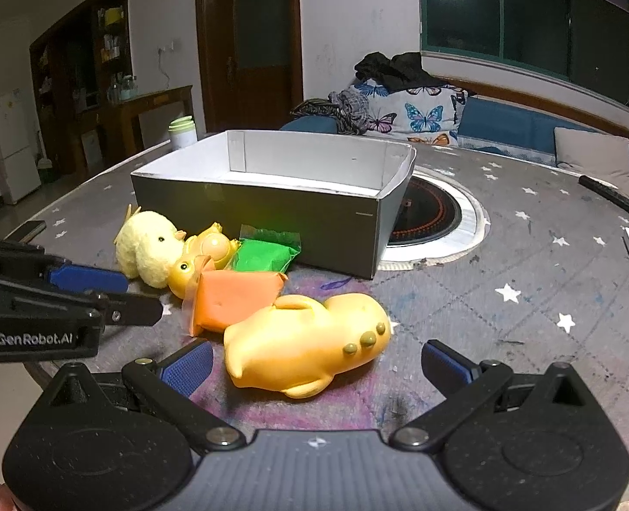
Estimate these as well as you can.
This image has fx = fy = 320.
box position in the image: (273, 206)
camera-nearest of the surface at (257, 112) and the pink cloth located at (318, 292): can't see any pink cloth
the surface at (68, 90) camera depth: 274.0 cm
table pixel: (533, 267)
